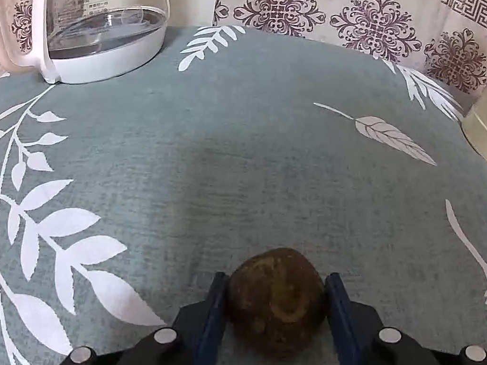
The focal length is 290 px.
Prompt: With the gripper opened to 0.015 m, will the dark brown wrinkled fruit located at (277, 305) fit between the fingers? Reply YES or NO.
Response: NO.

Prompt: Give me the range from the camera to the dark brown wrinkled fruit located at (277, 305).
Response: 9.8 cm.

